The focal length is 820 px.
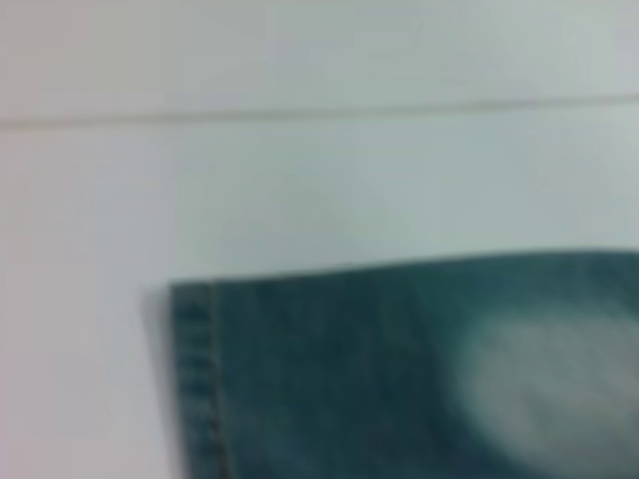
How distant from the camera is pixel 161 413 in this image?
305 millimetres

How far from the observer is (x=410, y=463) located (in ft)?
1.036

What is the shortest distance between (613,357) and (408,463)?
12.9 centimetres

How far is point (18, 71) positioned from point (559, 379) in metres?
0.290

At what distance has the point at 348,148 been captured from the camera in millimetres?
438

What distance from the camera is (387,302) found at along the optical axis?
1.206ft

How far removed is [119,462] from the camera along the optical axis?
0.289 metres

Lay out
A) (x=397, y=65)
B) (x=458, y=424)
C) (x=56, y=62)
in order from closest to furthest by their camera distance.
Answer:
(x=458, y=424)
(x=56, y=62)
(x=397, y=65)

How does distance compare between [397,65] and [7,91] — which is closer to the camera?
[7,91]

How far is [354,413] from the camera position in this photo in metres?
0.324

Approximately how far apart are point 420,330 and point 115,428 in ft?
0.448

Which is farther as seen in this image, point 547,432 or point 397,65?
point 397,65

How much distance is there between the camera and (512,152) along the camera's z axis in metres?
0.482

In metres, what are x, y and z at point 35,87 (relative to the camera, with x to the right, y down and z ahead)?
(-0.134, -0.072, 0.398)

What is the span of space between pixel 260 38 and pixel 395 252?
162 mm

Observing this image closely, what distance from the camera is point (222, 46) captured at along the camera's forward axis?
0.462m

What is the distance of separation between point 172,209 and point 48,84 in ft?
0.300

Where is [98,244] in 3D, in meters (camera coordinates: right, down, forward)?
(-0.092, 0.002, 0.348)

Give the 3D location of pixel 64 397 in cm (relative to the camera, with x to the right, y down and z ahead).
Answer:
(-9.1, 5.6, 29.9)

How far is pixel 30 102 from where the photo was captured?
0.390m

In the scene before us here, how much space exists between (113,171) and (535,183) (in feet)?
0.771

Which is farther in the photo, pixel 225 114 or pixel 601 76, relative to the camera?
pixel 601 76

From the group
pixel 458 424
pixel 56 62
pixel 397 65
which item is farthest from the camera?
pixel 397 65
